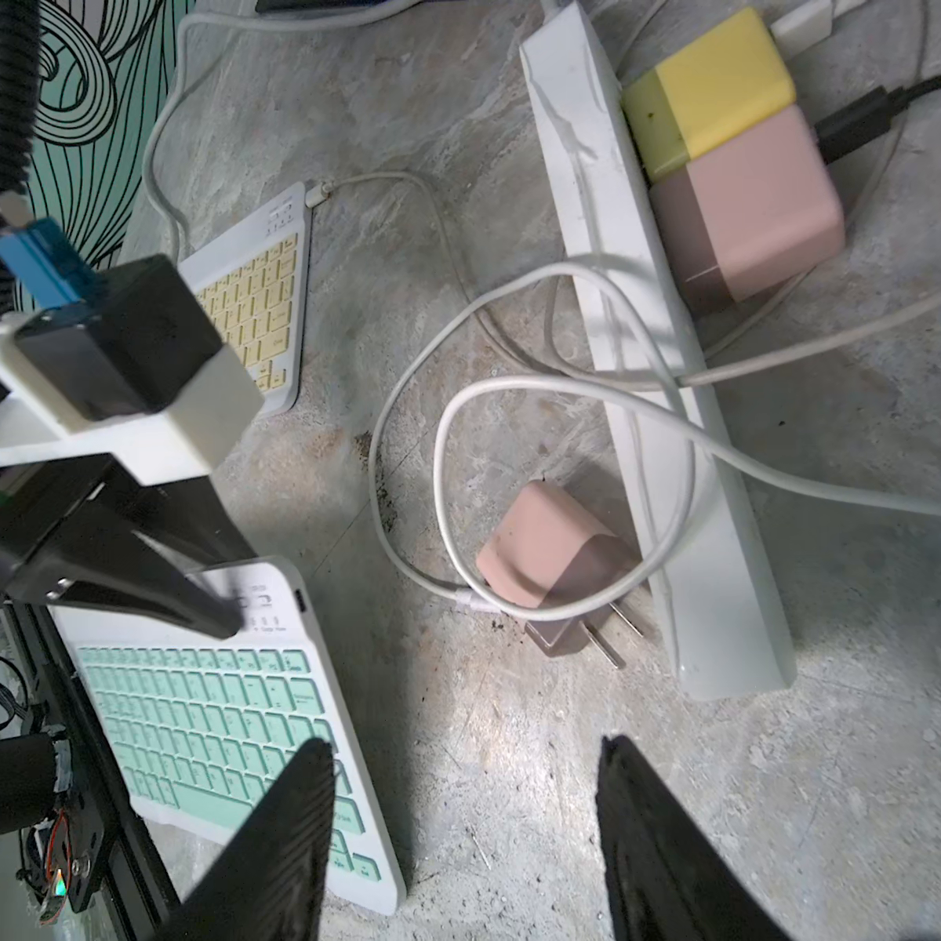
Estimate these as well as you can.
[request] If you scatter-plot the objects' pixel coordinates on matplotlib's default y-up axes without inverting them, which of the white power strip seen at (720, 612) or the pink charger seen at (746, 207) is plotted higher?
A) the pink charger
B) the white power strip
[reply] B) the white power strip
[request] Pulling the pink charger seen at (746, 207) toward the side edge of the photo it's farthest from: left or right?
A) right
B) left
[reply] B) left
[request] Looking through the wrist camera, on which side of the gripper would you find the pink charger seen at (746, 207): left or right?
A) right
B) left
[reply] A) right
